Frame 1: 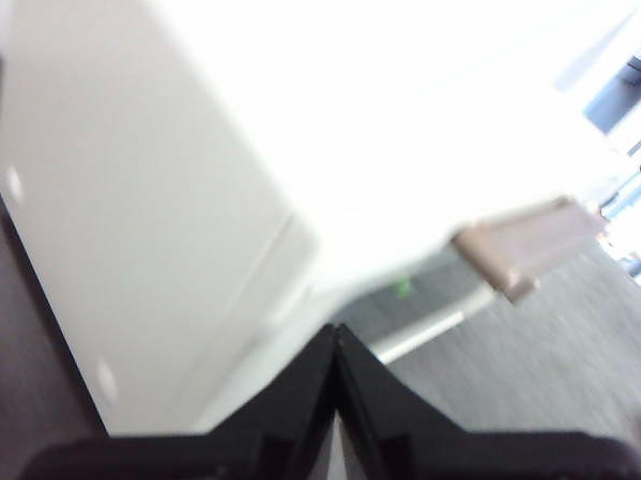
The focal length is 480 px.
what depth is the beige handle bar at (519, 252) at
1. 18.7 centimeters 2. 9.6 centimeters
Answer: 1.
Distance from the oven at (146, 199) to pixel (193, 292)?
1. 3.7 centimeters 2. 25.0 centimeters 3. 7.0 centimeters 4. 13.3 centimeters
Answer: 1.
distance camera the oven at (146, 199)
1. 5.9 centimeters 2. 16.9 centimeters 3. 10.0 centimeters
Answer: 2.
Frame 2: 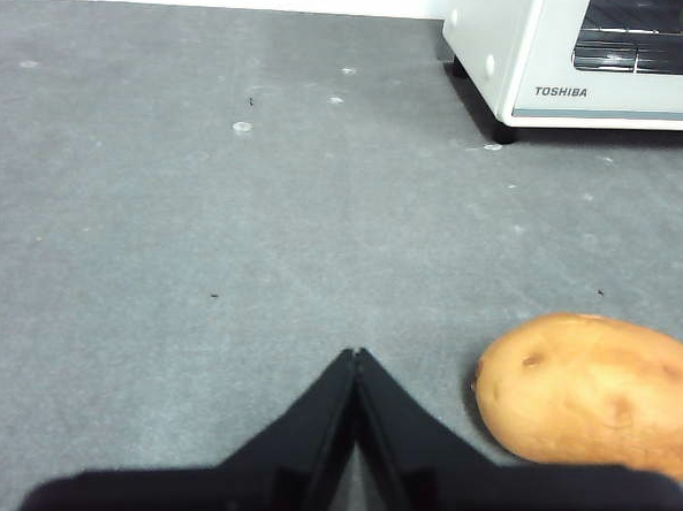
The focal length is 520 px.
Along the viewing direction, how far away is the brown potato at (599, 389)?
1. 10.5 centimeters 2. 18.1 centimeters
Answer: 2.
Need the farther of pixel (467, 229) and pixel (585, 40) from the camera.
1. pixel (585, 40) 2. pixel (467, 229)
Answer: 1.
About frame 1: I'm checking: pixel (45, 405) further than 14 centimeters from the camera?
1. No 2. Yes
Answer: 2.
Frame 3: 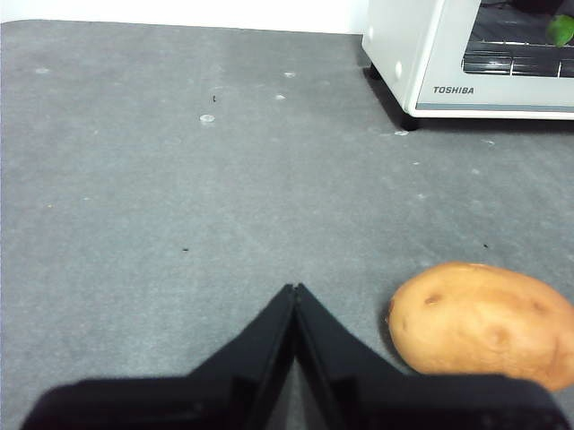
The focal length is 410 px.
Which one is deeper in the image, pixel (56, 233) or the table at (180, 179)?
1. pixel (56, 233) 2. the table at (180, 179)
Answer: 2.
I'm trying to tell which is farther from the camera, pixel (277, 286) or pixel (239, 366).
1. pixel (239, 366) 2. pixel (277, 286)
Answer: 2.
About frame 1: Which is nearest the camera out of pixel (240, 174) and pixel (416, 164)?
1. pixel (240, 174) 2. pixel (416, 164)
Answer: 1.
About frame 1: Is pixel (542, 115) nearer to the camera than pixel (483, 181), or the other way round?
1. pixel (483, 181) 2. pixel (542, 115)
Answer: 1.
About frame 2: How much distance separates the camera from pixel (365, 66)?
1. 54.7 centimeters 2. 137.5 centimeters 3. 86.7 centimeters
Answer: 1.
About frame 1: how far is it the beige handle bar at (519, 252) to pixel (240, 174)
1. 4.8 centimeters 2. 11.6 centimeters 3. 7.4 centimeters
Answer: 2.
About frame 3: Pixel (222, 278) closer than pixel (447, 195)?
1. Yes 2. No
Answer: 1.
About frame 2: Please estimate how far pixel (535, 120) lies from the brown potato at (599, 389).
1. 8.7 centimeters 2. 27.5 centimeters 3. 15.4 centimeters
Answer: 2.
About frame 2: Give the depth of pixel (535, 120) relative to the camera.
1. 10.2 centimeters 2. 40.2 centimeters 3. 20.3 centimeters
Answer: 2.
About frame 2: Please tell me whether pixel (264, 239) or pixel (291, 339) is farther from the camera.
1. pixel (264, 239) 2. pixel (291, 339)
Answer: 1.
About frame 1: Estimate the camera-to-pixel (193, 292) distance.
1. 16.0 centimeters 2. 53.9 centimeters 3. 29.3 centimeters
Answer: 1.
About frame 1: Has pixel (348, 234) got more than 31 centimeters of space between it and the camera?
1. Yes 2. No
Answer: 2.
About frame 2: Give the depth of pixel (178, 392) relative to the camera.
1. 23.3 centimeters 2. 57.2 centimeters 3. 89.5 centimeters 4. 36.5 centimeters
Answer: 1.
